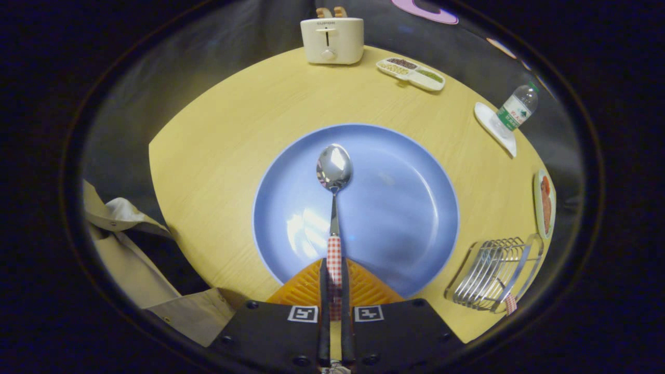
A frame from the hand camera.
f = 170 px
Out of the blue plate at pixel x=395, y=208 and the point at x=274, y=103, the one further from the camera is the point at x=274, y=103.
Of the point at x=387, y=100 and the spoon at pixel x=334, y=171, the one nearer the lens is the spoon at pixel x=334, y=171.
In the real scene, the spoon at pixel x=334, y=171 and the point at x=300, y=159 are separated by four centimetres, point to point.
Of the point at x=377, y=299 and the point at x=406, y=198, the one nearer the lens is the point at x=377, y=299.
Along the camera's viewing axis, the point at x=300, y=159 is eighteen centimetres out.
The point at x=377, y=214 sits eighteen centimetres from the camera.
